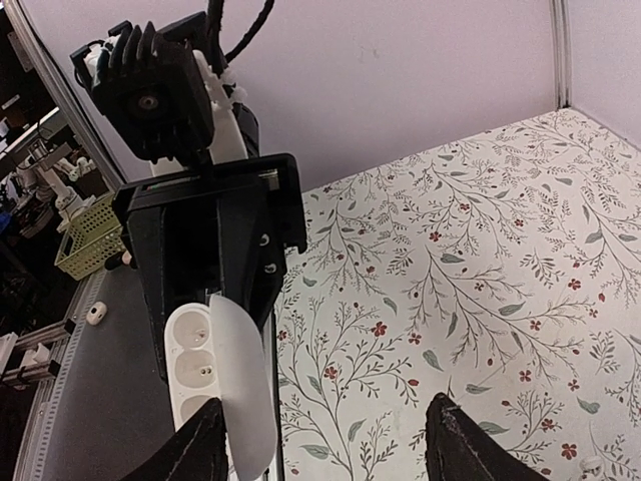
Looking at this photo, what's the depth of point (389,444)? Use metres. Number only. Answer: 0.289
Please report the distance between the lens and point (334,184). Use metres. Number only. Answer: 0.654
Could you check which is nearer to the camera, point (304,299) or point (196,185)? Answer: point (196,185)
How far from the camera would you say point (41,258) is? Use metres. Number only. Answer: 2.702
